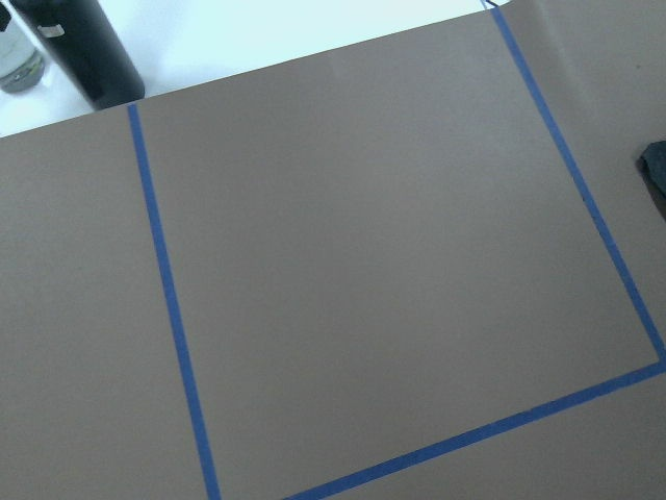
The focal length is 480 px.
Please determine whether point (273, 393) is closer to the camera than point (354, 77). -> Yes
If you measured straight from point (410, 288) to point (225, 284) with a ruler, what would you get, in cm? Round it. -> 17 cm
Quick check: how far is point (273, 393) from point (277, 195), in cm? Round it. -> 18 cm
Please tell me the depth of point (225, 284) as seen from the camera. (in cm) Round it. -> 44 cm
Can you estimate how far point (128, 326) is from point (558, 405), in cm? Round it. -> 38 cm
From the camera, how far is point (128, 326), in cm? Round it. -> 43 cm
